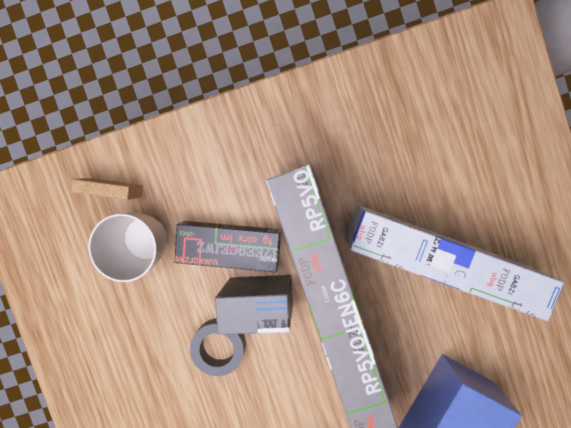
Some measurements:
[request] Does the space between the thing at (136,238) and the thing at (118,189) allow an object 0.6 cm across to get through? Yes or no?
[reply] yes
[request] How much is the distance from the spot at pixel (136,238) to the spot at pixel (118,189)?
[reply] approximately 5.7 cm
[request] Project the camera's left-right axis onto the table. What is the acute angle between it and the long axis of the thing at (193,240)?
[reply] approximately 5°
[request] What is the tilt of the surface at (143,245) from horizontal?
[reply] approximately 0°
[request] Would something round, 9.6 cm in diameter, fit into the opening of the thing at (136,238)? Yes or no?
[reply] no
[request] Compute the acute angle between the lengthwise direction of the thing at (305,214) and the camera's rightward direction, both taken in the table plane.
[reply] approximately 71°
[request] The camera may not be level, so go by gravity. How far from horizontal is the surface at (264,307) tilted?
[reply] approximately 0°
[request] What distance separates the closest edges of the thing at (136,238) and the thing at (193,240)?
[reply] approximately 0.8 cm
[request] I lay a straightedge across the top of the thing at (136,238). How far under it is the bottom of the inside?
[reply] approximately 5.9 cm
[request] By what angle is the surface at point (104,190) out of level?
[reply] approximately 0°
